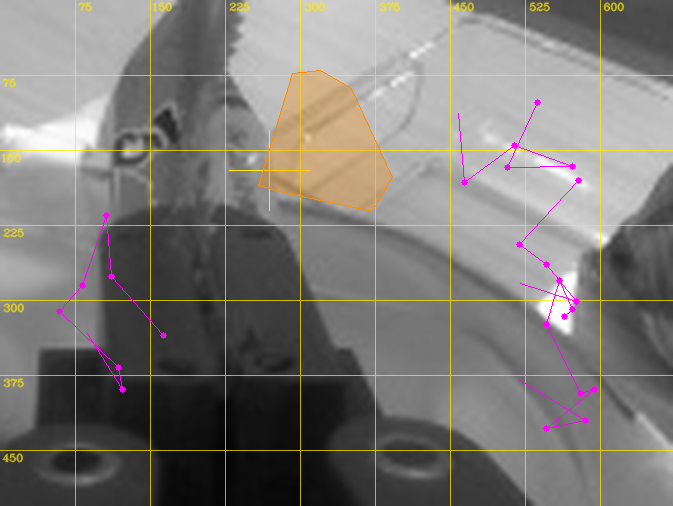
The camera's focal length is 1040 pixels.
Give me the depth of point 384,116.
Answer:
approximately 53.5 cm
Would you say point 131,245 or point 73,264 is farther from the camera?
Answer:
point 73,264
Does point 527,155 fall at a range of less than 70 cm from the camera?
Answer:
yes
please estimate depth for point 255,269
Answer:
approximately 9.6 cm
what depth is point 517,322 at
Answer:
approximately 22.0 cm
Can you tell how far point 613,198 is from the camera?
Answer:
approximately 51.1 cm
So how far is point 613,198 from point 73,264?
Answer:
approximately 29.3 cm
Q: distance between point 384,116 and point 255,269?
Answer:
approximately 44.5 cm
